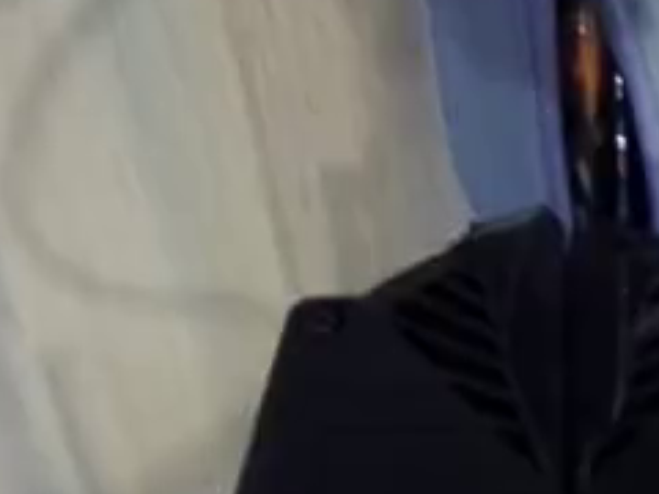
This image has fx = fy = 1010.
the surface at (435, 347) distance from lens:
16.2 centimeters
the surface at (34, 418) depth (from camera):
41.0 centimeters
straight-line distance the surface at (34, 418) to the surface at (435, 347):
28.0 centimeters
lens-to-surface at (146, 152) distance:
37.1 centimeters
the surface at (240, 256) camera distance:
38.5 centimeters
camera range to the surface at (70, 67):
36.0 centimeters
